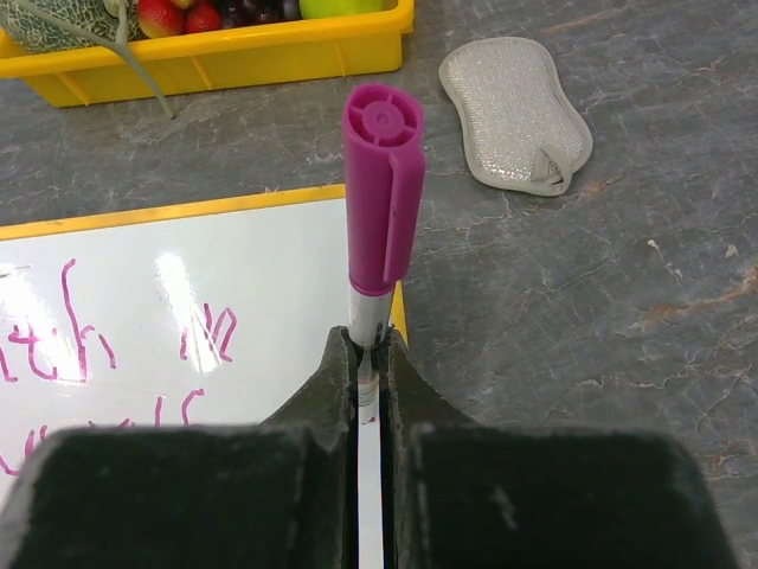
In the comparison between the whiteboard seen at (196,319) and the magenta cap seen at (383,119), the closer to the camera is the magenta cap.
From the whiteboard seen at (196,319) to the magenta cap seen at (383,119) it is 16 cm.
